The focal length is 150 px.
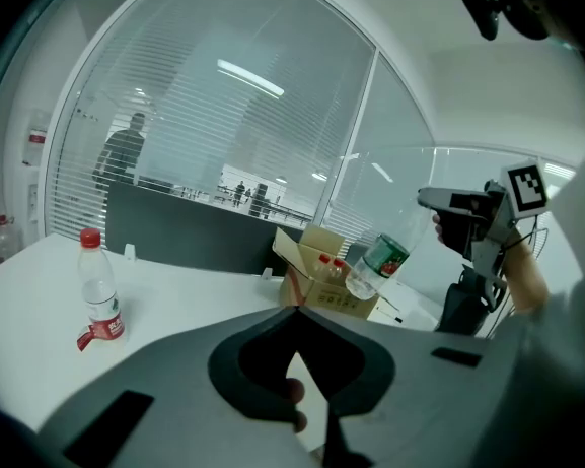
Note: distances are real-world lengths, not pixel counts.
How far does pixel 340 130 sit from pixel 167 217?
84.5 centimetres

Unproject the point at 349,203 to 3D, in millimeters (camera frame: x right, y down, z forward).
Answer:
(319, -171, 817)

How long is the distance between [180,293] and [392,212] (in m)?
1.361

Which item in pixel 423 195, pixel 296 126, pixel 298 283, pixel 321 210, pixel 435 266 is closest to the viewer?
pixel 423 195

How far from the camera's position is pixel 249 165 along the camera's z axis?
562 millimetres

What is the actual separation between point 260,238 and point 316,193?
1.160 ft

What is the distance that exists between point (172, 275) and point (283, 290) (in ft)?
1.265

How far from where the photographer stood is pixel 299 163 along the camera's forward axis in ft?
2.107

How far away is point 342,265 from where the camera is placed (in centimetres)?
47.0

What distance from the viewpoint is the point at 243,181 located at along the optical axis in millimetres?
572

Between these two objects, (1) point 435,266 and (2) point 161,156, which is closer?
(2) point 161,156

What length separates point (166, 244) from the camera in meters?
0.445

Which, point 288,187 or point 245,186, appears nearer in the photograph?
point 245,186

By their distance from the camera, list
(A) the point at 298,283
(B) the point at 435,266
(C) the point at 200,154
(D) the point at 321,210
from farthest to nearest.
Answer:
(B) the point at 435,266, (D) the point at 321,210, (C) the point at 200,154, (A) the point at 298,283

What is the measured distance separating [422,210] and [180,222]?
24.77 inches

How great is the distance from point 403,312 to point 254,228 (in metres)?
0.938

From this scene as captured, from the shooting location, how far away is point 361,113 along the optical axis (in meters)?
0.653

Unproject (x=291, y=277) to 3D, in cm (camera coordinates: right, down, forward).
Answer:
(-0.3, 13.3, 45.5)

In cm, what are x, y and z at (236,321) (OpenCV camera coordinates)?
(-3.1, 4.8, 7.6)

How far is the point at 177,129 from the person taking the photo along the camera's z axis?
1.307ft

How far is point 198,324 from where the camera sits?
1.034 ft

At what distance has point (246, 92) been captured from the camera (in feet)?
1.465

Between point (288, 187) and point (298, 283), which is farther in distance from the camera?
point (288, 187)
